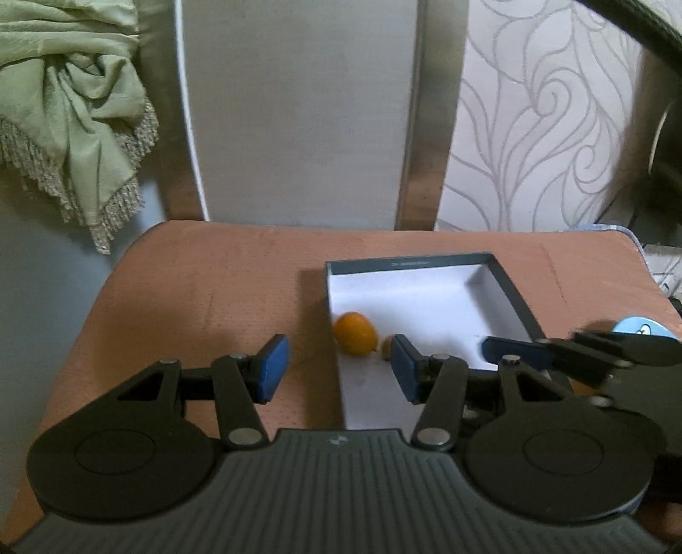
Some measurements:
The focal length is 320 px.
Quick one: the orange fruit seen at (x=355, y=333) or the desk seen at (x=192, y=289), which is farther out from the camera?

the desk

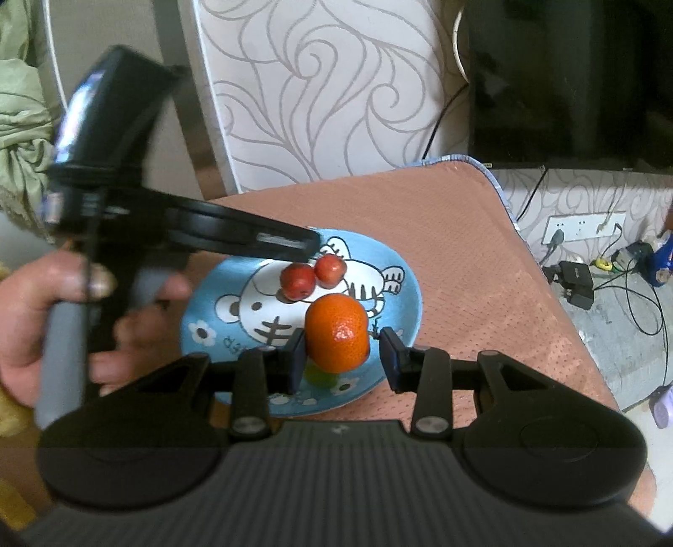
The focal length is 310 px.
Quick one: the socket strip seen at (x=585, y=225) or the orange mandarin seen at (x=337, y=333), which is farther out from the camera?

the socket strip

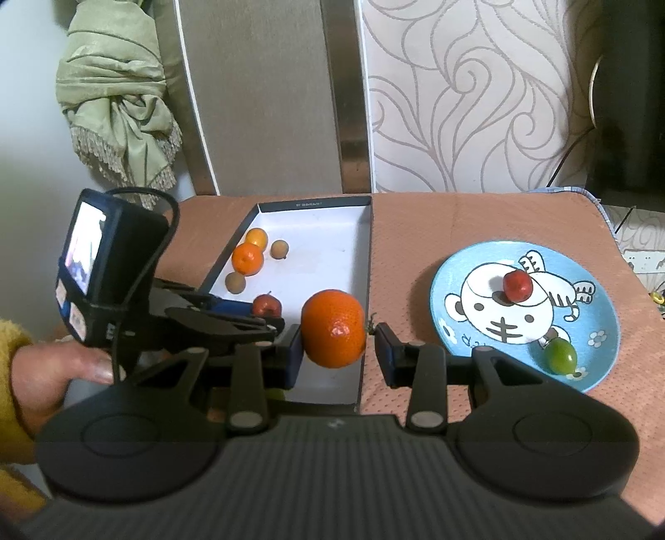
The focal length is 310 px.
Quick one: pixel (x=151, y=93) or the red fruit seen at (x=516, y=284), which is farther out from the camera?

pixel (x=151, y=93)

